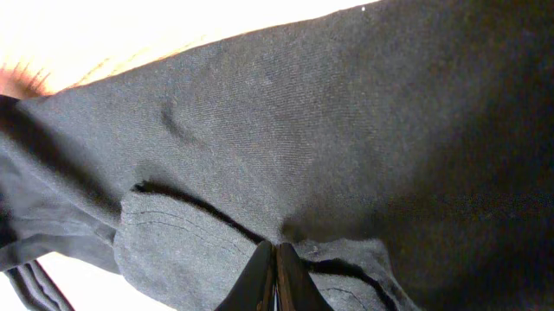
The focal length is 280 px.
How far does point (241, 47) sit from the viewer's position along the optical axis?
103 mm

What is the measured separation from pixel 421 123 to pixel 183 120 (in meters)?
0.091

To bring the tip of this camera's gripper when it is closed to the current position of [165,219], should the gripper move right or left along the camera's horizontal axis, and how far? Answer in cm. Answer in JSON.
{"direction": "left", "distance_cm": 5.6}

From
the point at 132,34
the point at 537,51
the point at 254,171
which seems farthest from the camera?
the point at 132,34

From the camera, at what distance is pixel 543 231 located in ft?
0.273

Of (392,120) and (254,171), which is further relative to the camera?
(254,171)

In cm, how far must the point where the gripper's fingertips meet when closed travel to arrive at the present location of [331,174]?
3.5

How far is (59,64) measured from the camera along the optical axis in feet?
0.563

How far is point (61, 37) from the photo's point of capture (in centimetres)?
15.9

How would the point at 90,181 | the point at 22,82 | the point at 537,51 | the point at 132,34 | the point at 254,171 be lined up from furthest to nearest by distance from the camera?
the point at 22,82, the point at 90,181, the point at 132,34, the point at 254,171, the point at 537,51

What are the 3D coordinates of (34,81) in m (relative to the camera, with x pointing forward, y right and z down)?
(0.194, -0.168, -0.051)

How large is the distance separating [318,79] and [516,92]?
0.053 meters

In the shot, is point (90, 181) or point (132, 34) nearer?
point (132, 34)

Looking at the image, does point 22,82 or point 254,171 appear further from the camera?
point 22,82

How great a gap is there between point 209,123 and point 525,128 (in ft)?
0.336

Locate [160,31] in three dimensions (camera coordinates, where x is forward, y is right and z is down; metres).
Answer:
(0.125, -0.051, -0.055)

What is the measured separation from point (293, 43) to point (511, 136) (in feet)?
0.226

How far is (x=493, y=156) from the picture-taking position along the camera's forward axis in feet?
0.262

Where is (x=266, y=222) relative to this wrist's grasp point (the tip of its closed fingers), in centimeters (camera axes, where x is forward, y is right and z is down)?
(2.5, -0.3, -0.6)

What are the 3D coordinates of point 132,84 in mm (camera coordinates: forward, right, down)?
(129, -66, -32)

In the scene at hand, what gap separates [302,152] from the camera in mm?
101

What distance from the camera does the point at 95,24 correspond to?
14.2 cm

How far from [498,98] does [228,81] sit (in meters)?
0.084

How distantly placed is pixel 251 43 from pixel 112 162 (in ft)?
0.350

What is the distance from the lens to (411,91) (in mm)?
80

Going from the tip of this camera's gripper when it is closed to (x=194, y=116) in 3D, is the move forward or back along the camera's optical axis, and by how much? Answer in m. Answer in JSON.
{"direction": "forward", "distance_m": 0.022}

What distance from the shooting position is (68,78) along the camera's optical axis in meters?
0.174
